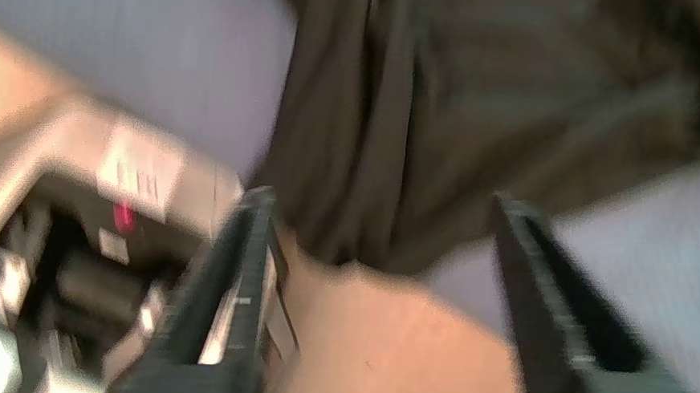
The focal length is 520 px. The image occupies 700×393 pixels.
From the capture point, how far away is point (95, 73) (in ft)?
1.150

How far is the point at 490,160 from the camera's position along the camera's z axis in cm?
31.4

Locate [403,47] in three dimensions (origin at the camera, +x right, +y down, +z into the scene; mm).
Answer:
(30, -85, 299)

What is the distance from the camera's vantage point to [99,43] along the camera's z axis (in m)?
0.341

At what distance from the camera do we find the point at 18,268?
74.5cm

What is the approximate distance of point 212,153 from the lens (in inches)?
13.56

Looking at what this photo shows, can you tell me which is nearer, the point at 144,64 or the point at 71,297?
the point at 144,64

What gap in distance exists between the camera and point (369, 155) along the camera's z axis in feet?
1.007

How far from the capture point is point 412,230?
1.075 feet

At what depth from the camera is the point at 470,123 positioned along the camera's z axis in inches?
11.97

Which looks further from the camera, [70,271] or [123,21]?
[70,271]

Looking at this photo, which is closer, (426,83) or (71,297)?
(426,83)

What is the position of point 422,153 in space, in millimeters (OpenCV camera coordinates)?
(43, -25, 310)

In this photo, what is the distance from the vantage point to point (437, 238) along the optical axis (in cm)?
32.4

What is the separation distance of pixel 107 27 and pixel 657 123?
0.368 meters

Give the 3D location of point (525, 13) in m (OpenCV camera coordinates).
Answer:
(0.115, -0.121, 0.344)

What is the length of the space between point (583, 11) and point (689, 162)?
0.125 meters

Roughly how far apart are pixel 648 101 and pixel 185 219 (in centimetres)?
54.3

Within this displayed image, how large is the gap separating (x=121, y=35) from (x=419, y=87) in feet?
0.645

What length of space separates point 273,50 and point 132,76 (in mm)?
100

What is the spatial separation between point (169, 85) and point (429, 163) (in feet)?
0.578
